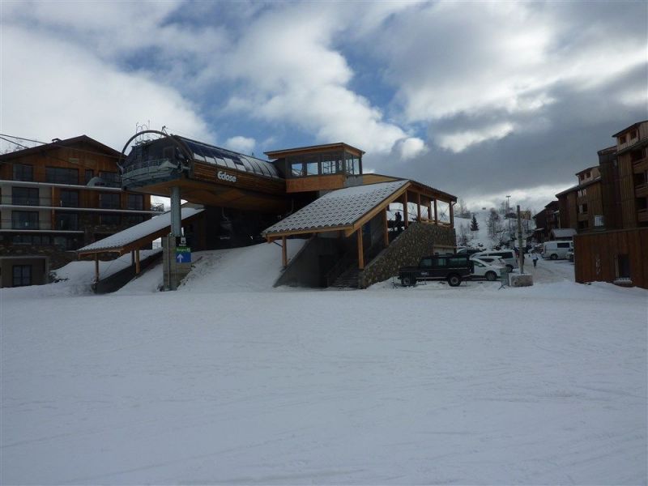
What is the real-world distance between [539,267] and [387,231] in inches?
524

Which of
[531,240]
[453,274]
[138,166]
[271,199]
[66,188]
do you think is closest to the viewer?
[453,274]

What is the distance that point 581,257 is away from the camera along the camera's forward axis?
1891 centimetres

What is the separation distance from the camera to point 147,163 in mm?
25719

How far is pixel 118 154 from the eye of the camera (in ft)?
154

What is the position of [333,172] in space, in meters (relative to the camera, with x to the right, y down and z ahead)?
(0.64, -4.86, 31.12)

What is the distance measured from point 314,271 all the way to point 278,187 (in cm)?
857

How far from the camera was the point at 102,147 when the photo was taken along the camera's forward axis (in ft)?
150

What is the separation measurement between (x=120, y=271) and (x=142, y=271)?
231 centimetres

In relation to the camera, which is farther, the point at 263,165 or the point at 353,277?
the point at 263,165

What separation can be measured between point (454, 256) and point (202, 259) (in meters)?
15.4

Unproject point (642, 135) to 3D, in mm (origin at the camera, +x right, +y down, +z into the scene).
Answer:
(25547, -8602, 36406)

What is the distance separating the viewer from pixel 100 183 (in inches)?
1766

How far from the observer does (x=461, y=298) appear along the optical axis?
15508 mm

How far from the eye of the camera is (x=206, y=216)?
32875 mm

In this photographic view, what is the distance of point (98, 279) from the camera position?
30719 millimetres

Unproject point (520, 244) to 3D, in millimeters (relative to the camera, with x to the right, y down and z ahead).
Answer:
(9351, 58, 21625)

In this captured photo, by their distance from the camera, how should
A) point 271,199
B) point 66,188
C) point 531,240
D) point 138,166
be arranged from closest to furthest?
point 138,166
point 271,199
point 66,188
point 531,240

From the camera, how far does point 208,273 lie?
85.7ft

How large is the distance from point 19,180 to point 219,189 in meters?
25.8

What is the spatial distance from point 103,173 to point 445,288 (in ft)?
128

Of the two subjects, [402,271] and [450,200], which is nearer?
[402,271]

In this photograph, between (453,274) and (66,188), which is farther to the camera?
(66,188)
